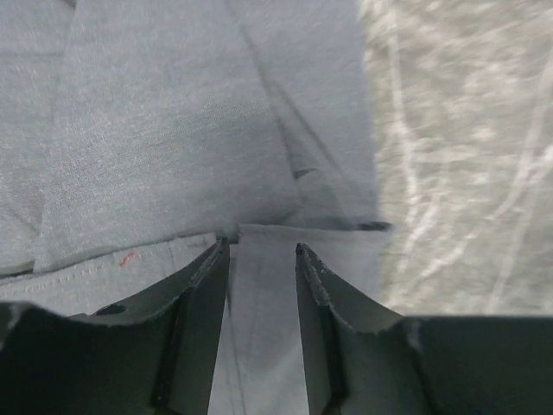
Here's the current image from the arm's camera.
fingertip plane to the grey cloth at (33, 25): 3.6 in.
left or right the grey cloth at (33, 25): Left.
